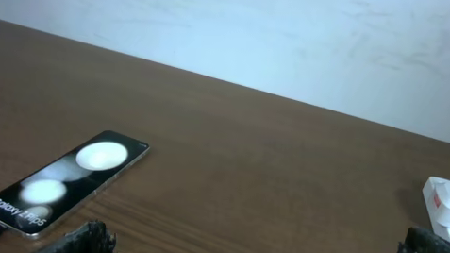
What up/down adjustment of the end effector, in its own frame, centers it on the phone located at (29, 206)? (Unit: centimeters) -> Down 11.5 cm.
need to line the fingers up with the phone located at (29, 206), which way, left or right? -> Left.
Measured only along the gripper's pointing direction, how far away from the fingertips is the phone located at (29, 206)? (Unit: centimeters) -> 15.4 cm.
